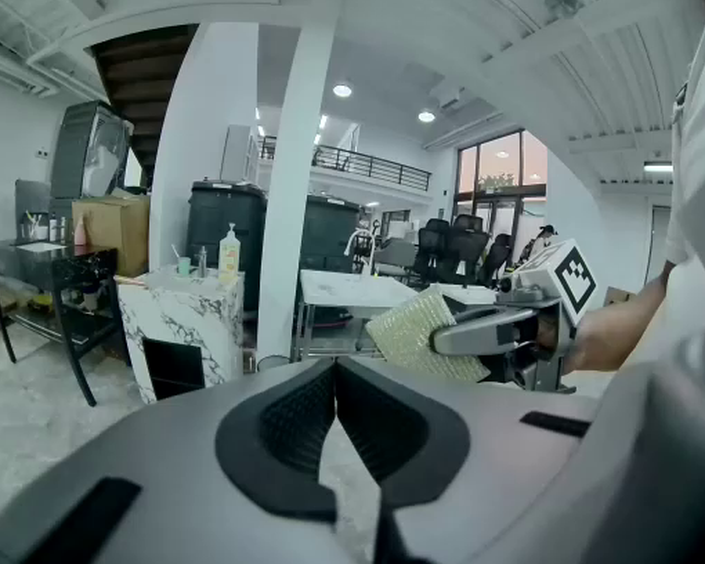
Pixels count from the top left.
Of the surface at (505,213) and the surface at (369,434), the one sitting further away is the surface at (505,213).
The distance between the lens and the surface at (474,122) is 4.3m.
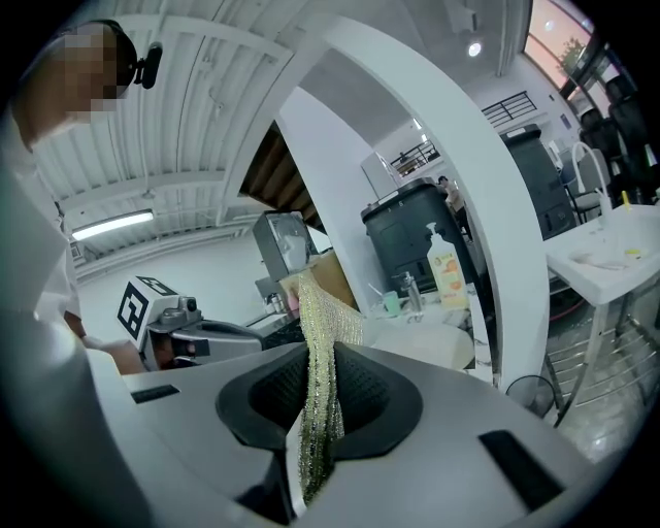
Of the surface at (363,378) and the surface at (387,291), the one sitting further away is the surface at (387,291).
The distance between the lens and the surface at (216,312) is 2.5m.
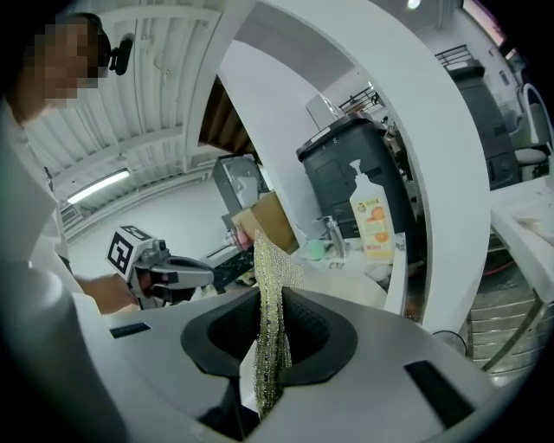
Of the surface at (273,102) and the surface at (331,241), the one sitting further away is the surface at (273,102).
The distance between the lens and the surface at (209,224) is 3.1m.
